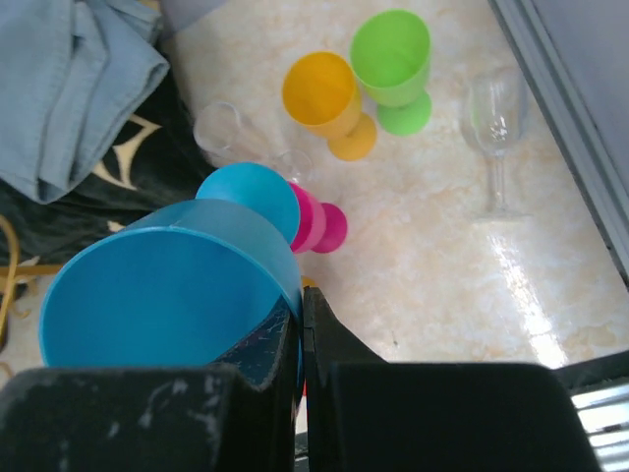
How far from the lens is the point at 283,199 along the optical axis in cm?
26.8

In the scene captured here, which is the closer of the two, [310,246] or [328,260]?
[310,246]

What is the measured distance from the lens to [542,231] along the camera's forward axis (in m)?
0.482

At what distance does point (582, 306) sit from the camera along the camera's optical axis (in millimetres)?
464

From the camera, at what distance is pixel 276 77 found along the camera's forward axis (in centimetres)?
61.3

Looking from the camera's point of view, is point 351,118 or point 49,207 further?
point 49,207

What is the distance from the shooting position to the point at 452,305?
511 millimetres

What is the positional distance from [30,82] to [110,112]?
0.356 ft

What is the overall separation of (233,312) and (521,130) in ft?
1.548

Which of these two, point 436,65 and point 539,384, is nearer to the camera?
point 539,384

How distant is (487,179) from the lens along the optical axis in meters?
0.505

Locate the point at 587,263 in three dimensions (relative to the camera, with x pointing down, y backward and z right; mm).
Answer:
(29, -465, 333)

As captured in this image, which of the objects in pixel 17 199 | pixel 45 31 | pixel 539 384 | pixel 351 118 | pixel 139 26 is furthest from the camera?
pixel 17 199

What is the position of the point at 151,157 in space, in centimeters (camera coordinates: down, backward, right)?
(-11.3, -53.2, -22.5)

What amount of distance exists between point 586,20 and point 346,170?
33.6 centimetres

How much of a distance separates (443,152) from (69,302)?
494 millimetres

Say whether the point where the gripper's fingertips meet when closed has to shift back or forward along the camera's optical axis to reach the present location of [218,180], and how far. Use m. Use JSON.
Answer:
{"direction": "forward", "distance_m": 0.114}

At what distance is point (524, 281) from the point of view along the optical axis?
48.5cm

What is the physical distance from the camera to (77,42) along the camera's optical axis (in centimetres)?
47.6

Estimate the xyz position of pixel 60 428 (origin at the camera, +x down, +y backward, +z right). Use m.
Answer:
(0.015, -0.030, -0.020)

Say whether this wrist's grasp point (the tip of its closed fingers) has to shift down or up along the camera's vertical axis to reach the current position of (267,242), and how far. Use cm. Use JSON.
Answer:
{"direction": "up", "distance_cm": 1.9}

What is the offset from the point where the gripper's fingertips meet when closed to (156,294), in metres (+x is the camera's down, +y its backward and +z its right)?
(0.004, -0.021, -0.066)

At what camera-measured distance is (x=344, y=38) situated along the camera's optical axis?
580 millimetres

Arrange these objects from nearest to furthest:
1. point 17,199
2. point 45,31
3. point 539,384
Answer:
1. point 539,384
2. point 45,31
3. point 17,199

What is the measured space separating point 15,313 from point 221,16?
690mm

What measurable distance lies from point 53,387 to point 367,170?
546mm

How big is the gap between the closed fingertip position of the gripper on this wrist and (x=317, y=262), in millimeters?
425
